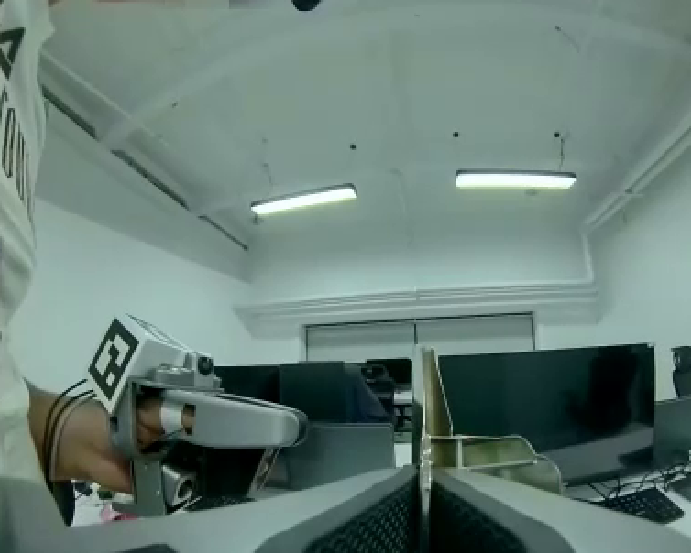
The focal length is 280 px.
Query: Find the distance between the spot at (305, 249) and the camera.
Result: 182.2 in.
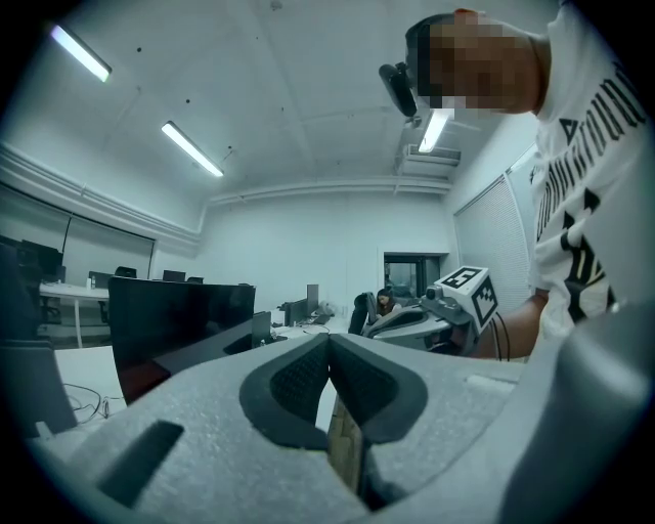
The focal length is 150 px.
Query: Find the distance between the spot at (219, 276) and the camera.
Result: 117.7 in.
